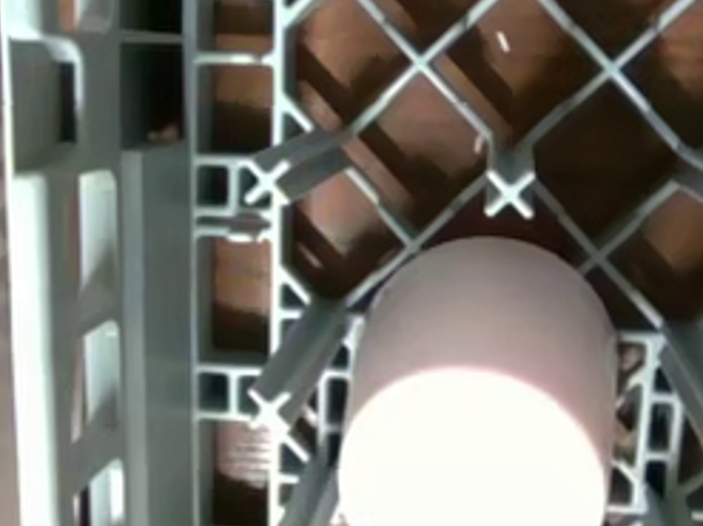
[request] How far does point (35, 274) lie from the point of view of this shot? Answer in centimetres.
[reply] 21.2
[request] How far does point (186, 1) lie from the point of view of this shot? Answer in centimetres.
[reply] 27.6
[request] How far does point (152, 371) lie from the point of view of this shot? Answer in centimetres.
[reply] 26.9
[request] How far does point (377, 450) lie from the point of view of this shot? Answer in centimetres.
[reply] 19.8
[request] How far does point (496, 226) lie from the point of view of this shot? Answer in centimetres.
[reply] 28.4
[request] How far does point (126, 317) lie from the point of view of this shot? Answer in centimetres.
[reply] 25.5
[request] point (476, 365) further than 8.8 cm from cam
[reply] Yes.
